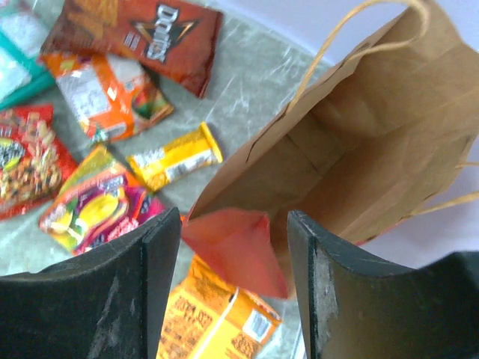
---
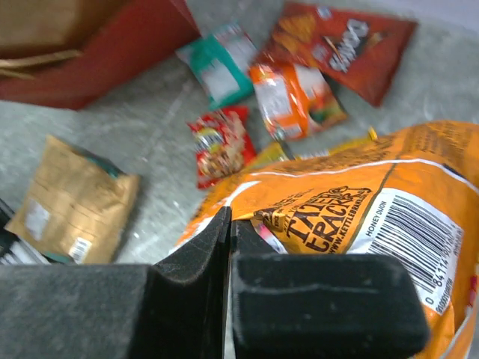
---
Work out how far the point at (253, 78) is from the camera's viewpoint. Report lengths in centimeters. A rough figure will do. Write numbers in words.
forty-nine centimetres
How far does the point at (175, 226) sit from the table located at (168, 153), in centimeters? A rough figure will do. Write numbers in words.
fourteen centimetres
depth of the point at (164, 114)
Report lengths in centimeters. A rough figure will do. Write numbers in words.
fifty-seven centimetres
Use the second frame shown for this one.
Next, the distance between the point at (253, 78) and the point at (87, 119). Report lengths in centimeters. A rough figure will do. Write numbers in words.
thirty-seven centimetres
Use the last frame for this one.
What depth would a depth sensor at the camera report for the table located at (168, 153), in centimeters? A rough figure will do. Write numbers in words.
fifty-five centimetres
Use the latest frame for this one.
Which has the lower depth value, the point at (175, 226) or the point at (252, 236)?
the point at (252, 236)
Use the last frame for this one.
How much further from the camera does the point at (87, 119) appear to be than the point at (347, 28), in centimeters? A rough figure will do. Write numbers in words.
fourteen centimetres
